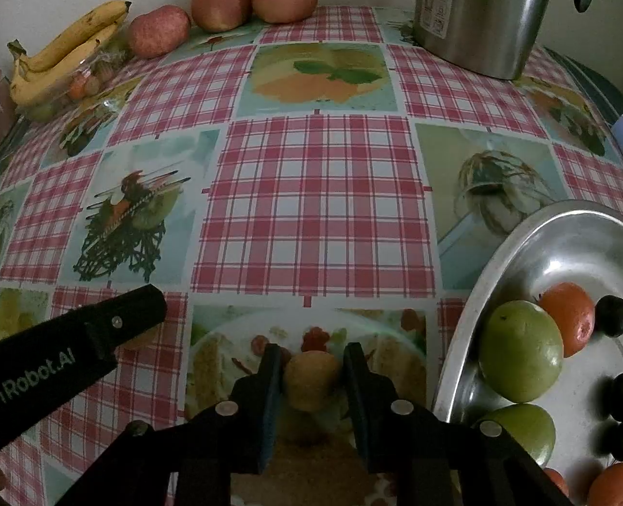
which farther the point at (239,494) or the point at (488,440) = the point at (239,494)
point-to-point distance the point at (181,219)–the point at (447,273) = 5.8 inches
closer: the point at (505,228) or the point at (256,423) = the point at (256,423)
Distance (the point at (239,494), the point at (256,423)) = 2.8 inches
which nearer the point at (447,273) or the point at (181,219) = the point at (447,273)
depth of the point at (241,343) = 5.1 inches
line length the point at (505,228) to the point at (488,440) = 4.8 inches
